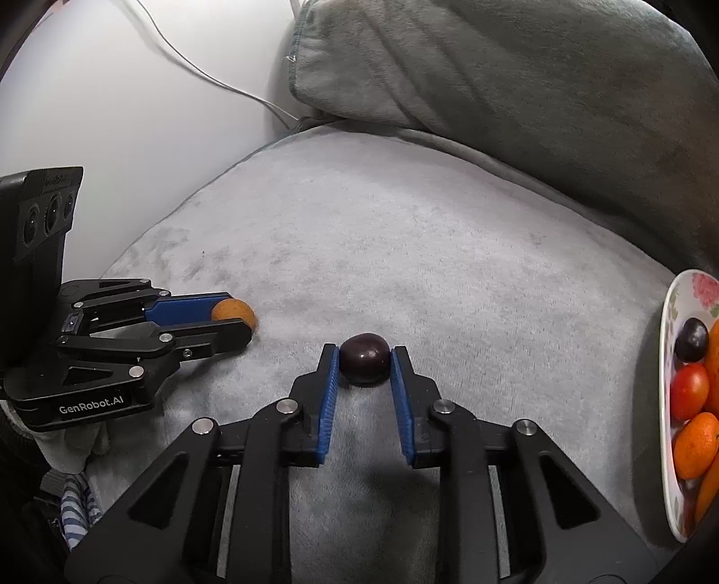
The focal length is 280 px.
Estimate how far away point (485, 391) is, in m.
0.11
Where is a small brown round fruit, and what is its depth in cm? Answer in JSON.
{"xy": [225, 309], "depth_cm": 14.4}
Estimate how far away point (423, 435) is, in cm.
6.9
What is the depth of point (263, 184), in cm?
26.9
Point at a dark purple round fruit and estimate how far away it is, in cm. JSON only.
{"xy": [363, 353], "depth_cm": 11.7}
